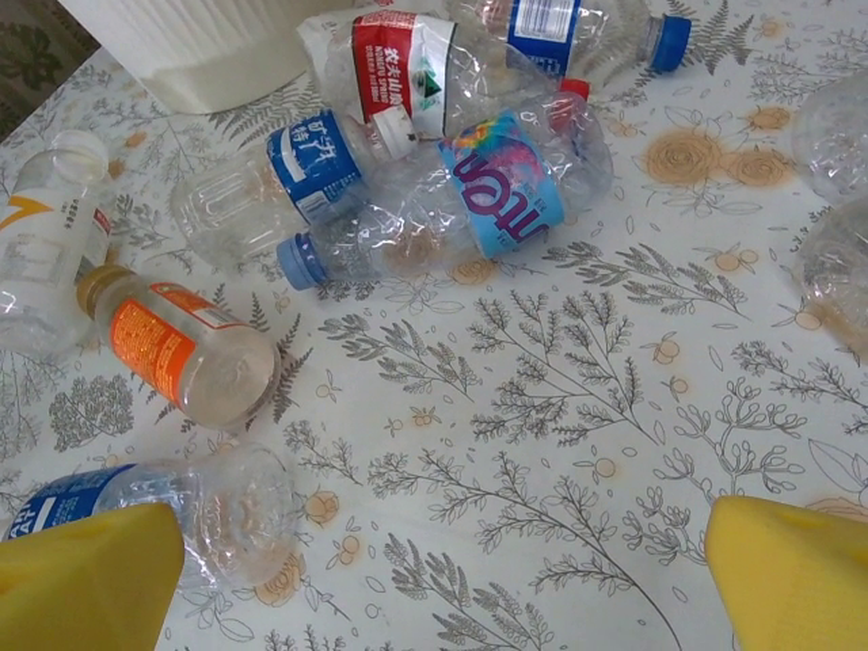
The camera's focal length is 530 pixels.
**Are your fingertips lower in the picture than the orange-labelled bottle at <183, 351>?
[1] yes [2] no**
1

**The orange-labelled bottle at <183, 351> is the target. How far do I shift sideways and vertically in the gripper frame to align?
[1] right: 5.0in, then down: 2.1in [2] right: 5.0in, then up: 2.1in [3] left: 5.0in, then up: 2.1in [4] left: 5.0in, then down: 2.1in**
4

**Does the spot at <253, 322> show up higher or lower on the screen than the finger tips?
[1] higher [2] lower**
1

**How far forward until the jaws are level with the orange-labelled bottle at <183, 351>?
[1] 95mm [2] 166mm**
2

